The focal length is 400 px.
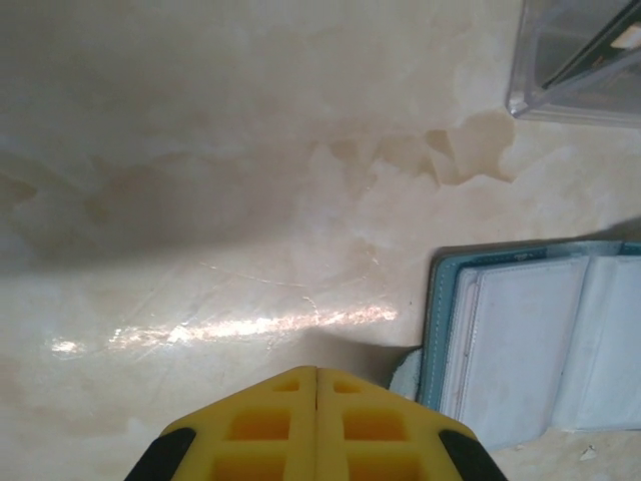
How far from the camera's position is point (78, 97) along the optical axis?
0.102 m

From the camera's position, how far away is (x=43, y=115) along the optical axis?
0.101 meters

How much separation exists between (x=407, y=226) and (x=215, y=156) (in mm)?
73

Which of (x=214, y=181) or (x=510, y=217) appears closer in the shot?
(x=214, y=181)

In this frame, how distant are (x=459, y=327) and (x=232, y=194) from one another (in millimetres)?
105

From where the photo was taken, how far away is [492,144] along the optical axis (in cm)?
15.0

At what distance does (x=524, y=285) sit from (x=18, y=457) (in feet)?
0.635

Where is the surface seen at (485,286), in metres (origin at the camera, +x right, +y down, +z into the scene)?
(0.069, 0.017, 0.157)

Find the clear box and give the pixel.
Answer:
[560, 70]

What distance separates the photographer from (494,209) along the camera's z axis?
159 mm

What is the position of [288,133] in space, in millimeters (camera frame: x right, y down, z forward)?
(-8, -34, 123)

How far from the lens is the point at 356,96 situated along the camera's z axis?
127mm

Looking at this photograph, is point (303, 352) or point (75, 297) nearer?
point (75, 297)

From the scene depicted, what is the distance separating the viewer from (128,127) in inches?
4.25

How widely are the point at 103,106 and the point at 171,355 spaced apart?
7.9cm

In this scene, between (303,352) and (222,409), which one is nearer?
(222,409)

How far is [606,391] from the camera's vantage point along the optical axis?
19.1cm

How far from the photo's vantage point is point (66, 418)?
12.6 cm
